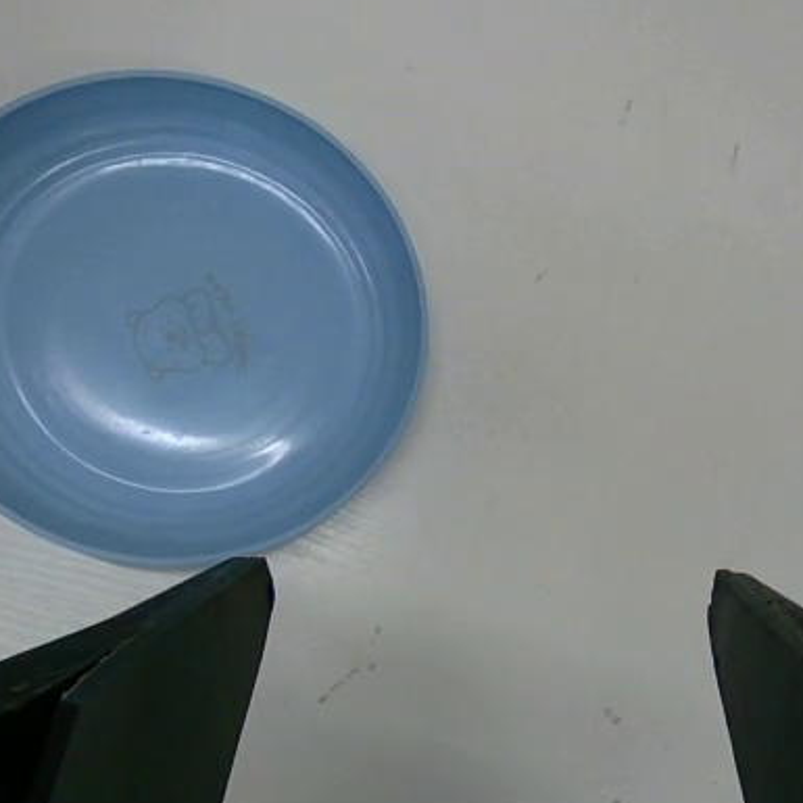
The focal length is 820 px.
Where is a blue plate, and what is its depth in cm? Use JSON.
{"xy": [155, 315], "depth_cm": 33.6}
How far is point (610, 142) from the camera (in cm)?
40.8
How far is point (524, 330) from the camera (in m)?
0.386
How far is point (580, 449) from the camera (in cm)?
38.9
